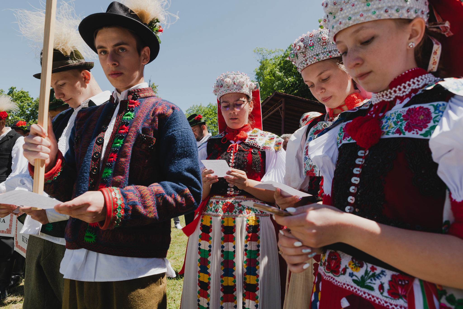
What would you say the width of the red tassel located at (364, 130) is?
A) 41 mm B) 80 mm
B
Can you tell me whether the beaded crown with red accents located at (312, 49) or the dark green hat located at (66, 62) is closer to the camera?
A) the dark green hat B) the beaded crown with red accents
B
The white pearl necklace located at (404, 88) is how far from the dark green hat located at (66, 62)?
A) 3060 mm B) 1443 mm
B
